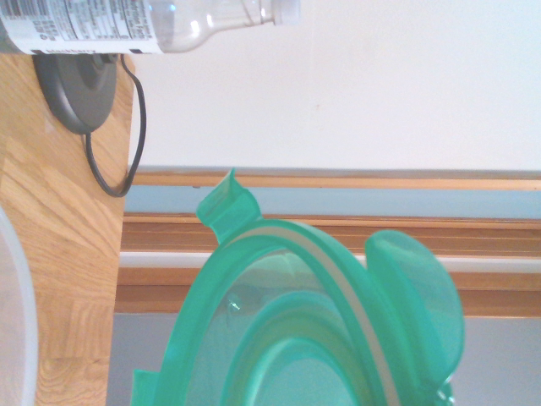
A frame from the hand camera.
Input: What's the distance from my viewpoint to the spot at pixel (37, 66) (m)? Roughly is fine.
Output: approximately 0.40 m
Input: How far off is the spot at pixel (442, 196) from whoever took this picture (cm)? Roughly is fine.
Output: approximately 153 cm
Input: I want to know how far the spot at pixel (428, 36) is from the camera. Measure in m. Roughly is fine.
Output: approximately 0.60 m
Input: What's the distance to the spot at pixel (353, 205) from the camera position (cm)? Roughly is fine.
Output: approximately 164 cm
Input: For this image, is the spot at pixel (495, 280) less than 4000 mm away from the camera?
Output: yes
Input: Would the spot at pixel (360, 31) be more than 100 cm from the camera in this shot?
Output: no
